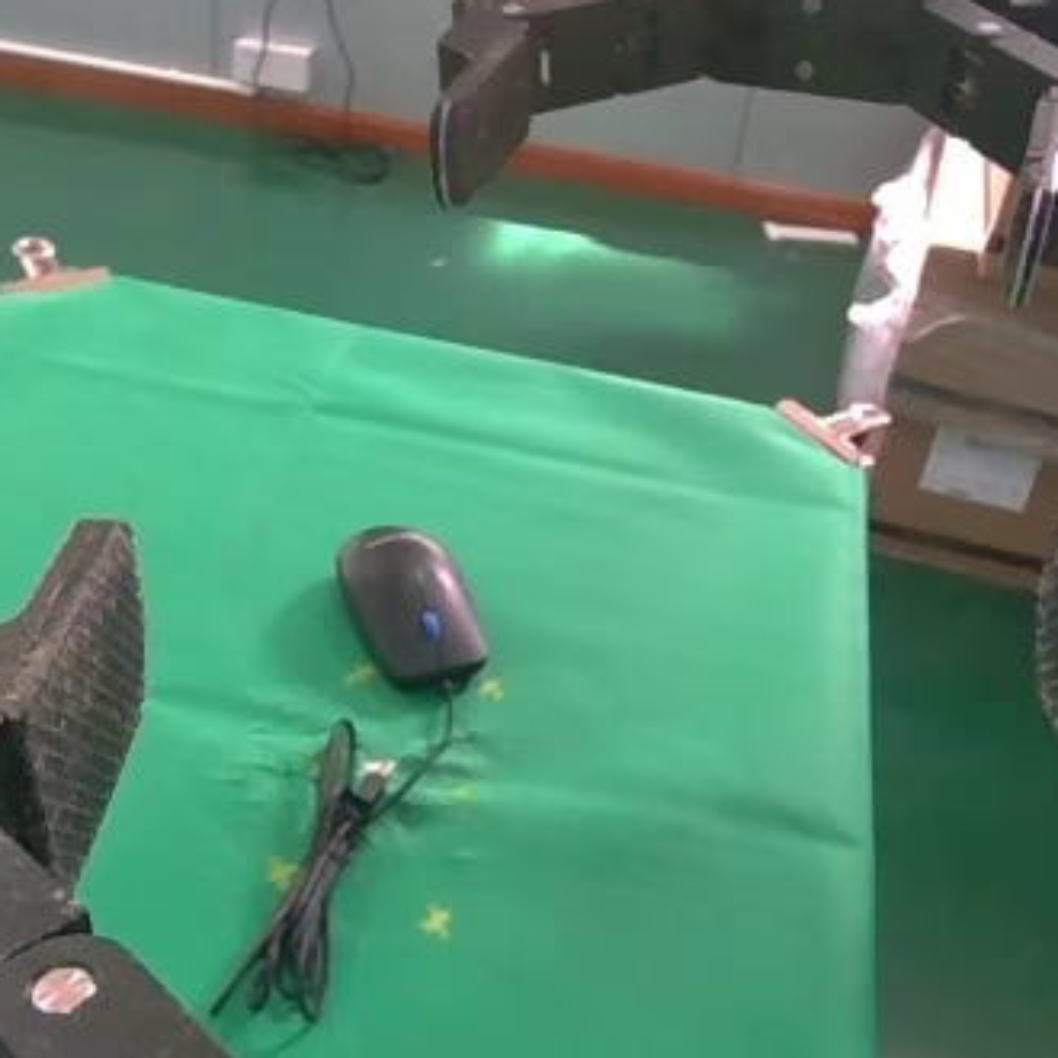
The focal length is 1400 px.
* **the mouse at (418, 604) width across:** 6 cm
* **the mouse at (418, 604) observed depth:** 70 cm
